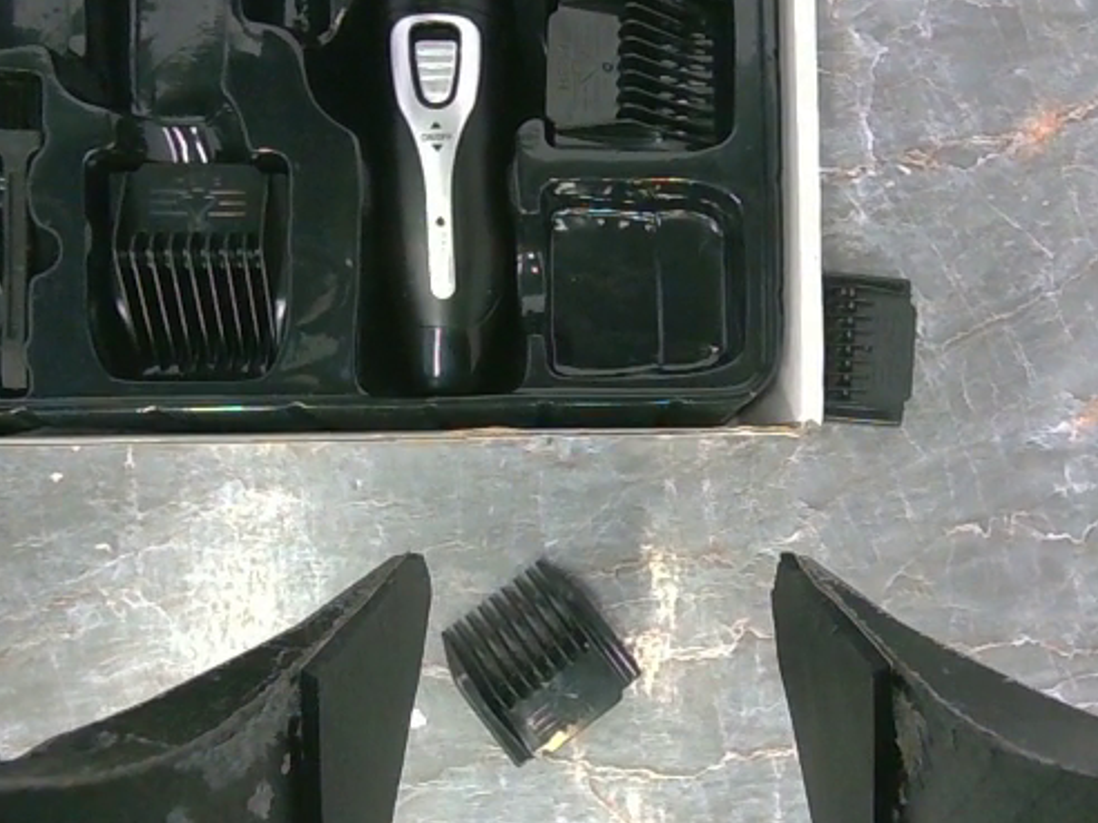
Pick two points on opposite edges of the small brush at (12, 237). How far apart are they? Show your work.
True size ≈ 8.3 cm
Opposite edges: (12, 72), (12, 391)
Size in the image = 391 - 72 = 319 px
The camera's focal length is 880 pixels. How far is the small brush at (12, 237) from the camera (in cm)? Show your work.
Distance = focal length × true size / size in the image = 880 × 8.3 / 319 = 22.9 cm
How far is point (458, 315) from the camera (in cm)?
24.4
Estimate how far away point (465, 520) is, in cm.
28.4
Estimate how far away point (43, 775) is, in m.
0.062
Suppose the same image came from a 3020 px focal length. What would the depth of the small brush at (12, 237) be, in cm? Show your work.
Distance = focal length × true size / size in the image = 3020 × 8.3 / 319 = 78.6 cm
